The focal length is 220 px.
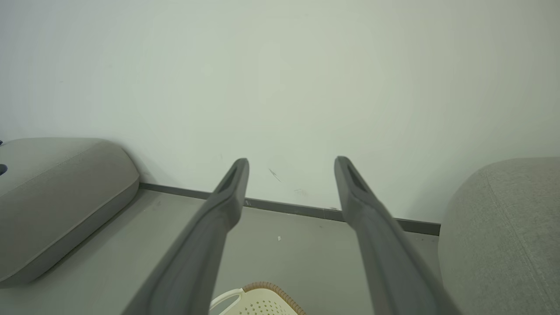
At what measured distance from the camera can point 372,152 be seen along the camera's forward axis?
1.733 ft

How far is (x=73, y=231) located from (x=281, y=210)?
2.555 ft

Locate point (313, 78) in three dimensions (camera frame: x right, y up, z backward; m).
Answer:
(0.074, 0.177, -0.488)

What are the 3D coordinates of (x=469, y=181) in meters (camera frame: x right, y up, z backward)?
(0.318, -0.042, -0.357)

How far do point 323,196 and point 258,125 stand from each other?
0.959 feet

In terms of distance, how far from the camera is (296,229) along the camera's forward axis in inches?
28.30

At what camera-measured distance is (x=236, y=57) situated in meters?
0.538

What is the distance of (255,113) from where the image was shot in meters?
0.606

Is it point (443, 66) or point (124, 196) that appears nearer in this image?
point (443, 66)

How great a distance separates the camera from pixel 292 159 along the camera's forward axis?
64.2cm

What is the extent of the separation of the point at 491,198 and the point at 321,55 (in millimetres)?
379

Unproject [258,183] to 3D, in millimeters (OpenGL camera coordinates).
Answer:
(-76, -96, -761)

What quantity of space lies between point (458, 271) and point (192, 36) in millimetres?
729

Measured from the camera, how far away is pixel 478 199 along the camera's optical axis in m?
0.309

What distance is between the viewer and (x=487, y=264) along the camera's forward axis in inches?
9.77

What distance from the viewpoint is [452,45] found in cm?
35.9

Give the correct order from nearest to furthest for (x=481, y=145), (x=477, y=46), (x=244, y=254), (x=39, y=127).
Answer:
(x=477, y=46) < (x=481, y=145) < (x=244, y=254) < (x=39, y=127)

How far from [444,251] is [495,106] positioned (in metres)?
0.282

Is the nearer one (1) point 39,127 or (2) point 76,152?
(2) point 76,152

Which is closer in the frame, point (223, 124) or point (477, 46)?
point (477, 46)

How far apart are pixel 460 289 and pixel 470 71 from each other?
0.356 metres

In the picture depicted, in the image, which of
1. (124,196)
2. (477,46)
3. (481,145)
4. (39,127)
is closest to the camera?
(477,46)

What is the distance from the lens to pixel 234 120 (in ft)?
2.140
